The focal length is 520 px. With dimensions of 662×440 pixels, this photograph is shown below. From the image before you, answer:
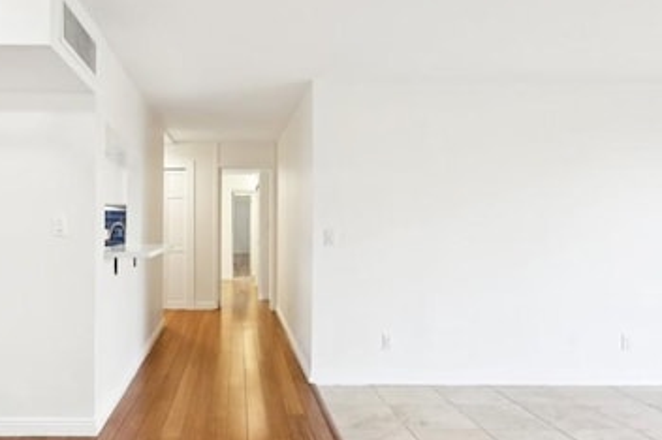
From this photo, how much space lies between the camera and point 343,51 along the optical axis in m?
3.63

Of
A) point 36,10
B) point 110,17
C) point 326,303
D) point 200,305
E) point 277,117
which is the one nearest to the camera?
point 36,10

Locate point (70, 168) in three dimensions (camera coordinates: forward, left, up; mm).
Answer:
(2900, 1569, 312)

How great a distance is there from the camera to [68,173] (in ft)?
9.51

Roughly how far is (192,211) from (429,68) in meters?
4.54

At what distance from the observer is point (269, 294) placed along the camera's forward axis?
8.38m

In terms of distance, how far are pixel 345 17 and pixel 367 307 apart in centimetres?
227

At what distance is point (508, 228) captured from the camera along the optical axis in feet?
14.9

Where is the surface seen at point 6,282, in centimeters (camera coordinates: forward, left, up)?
(282, 194, -38)

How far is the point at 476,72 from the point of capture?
4226 millimetres

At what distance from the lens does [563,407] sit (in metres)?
3.99

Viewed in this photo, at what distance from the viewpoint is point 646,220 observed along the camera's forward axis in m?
4.74

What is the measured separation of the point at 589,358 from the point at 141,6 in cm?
430

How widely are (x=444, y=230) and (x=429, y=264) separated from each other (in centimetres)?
30

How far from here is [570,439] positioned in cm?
337

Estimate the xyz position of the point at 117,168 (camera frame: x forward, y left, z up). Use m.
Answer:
(3.81, 1.67, 0.40)

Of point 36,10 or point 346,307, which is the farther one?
point 346,307

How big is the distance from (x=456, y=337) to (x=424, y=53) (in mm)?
2243

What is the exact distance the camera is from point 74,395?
2884 mm

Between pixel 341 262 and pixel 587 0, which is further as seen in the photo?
pixel 341 262

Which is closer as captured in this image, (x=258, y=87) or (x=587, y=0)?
(x=587, y=0)

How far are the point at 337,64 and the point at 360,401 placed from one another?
2.47 m

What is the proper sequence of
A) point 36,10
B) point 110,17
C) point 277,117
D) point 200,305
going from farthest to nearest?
point 200,305 → point 277,117 → point 110,17 → point 36,10
